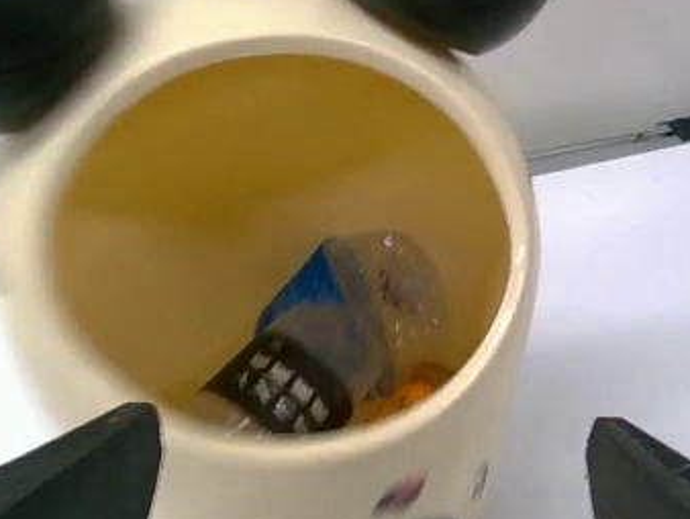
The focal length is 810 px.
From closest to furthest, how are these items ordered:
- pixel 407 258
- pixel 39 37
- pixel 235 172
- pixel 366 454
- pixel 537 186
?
pixel 39 37 → pixel 366 454 → pixel 235 172 → pixel 407 258 → pixel 537 186

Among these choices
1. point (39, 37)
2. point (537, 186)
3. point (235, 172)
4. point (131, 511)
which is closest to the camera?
point (131, 511)

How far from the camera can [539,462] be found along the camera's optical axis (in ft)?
1.712

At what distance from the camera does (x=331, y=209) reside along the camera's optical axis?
0.990 ft

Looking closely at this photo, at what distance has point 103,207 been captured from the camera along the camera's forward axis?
0.254 m

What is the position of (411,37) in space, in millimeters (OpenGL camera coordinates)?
(22, 70, -264)

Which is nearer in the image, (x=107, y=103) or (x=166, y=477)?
(x=107, y=103)

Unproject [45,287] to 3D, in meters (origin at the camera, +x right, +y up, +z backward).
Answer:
(-0.087, -0.008, -0.240)

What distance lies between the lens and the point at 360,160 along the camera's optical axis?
0.284 metres

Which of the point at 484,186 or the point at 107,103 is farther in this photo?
the point at 484,186

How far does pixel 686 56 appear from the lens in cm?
72.3

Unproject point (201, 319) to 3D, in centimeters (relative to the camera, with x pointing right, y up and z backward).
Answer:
(-5.2, -2.2, -29.8)

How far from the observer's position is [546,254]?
0.659m

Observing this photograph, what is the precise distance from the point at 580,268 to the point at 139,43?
1.574 ft

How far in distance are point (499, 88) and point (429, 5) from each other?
464 mm

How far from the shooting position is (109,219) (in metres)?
0.257

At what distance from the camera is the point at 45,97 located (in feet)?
0.778

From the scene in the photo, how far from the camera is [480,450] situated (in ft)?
1.013

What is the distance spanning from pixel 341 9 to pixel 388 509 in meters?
0.174

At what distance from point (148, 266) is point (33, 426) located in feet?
1.087

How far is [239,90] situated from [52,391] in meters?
0.114

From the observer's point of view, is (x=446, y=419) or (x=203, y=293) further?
(x=203, y=293)
